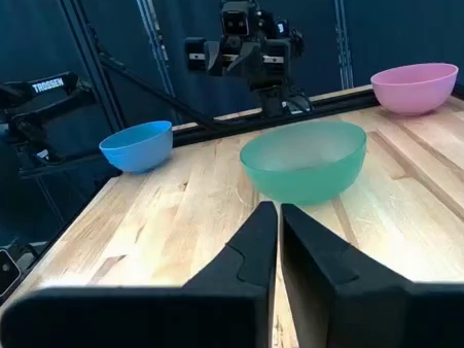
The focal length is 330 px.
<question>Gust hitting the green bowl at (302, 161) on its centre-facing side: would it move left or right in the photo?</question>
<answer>right</answer>
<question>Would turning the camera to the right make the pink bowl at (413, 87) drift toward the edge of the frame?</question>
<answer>no</answer>
